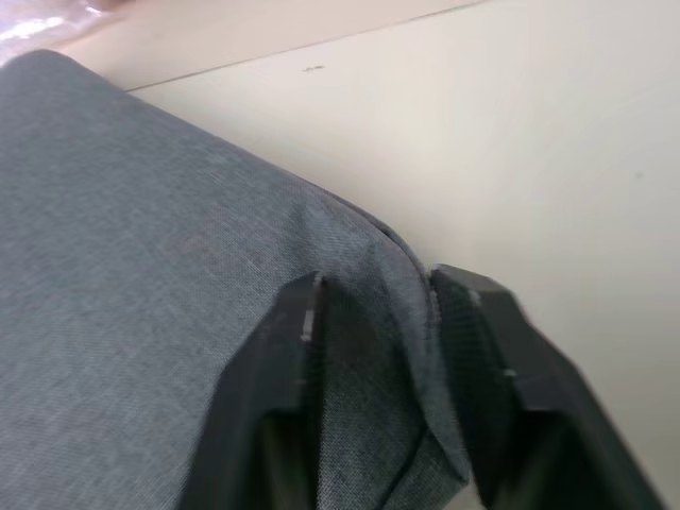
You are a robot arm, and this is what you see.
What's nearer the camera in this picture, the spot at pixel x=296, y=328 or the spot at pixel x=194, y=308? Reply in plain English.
The spot at pixel x=296, y=328 is closer.

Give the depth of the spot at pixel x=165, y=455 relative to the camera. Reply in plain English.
0.090 meters or so.

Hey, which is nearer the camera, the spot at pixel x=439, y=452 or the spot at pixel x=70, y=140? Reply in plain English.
The spot at pixel x=439, y=452, by the look of it.

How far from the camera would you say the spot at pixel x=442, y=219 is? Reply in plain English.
About 0.116 meters from the camera.

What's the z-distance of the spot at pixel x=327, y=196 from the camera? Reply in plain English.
About 0.110 meters from the camera.

